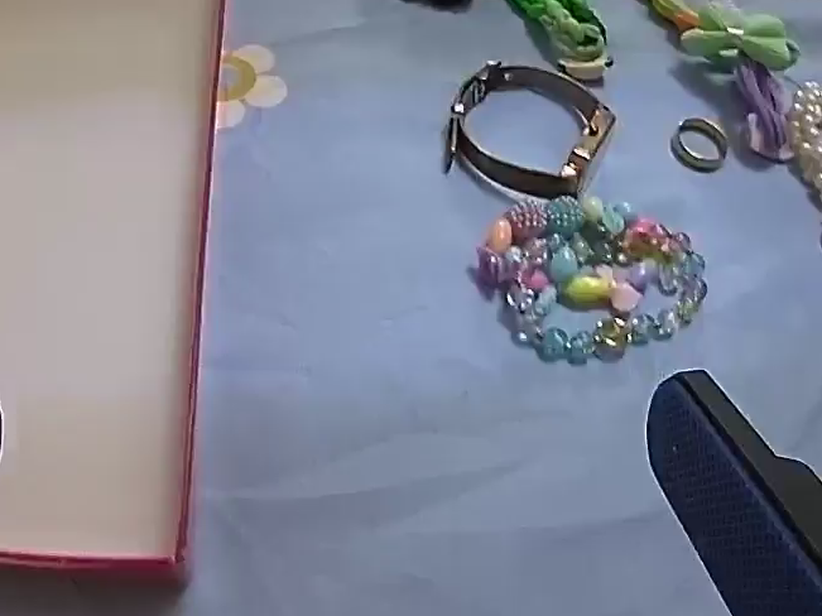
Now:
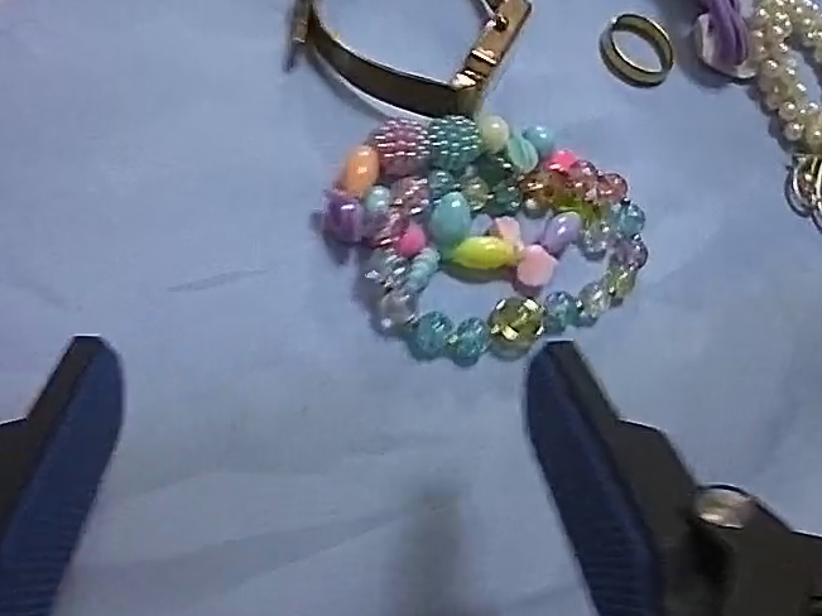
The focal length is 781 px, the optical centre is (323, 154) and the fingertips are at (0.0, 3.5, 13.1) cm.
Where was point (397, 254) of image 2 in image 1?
[528, 289]
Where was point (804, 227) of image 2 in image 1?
out of view
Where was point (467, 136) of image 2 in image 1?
[574, 211]
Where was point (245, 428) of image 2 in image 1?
[425, 406]
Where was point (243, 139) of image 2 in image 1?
[415, 219]
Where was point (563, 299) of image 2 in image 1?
[646, 320]
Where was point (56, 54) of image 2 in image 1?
[278, 164]
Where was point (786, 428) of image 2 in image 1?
out of view
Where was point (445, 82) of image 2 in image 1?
[556, 174]
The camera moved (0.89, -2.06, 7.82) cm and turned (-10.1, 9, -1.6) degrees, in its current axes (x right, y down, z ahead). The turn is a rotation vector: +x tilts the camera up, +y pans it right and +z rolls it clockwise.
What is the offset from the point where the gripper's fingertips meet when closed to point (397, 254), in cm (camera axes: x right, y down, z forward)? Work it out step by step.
Match in image 1: (528, 289)
Lens distortion: small
Without the rotation = (528, 289) rotated by (10.1, -9, 1.6) degrees = (397, 152)
Parallax in y = 152 - 254 = -102 px
Pixels from centre = 152 - 154 = -2 px
Depth = (focal length * move down - pixels from centre * move ahead) / parallax = (781 * (-2.06) - (-2) * 7.82) / (-102) = (-1608.86 - (-15.64)) / (-102) = -1593.22 / (-102) = 15.6 cm
Right of the camera = (x - centre x) * depth / focal length = (397 - 323) * 15.6 / 781 = 1.5 cm
Down from the camera = (y - centre y) * depth / focal length = (254 - 154) * 15.6 / 781 = 2.0 cm
From the fingertips = (right, down, depth) - fingertips = (1.5, 2.0, 15.6) - (0.0, 3.5, 13.1) = (1.5, -1.5, 2.5) cm
Would the fingertips close on that exact spot? no
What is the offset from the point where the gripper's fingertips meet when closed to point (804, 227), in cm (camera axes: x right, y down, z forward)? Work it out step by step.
Match in image 1: out of view, so can't triangulate
Depth ≈ 20.0 cm
Right of the camera ≈ 14.4 cm
Down from the camera ≈ 2.2 cm
From the fingertips = (right, down, depth) - fingertips = (14.4, 2.2, 20.0) - (0.0, 3.5, 13.1) = (14.4, -1.3, 6.9) cm
Would the fingertips close on that exact spot? no
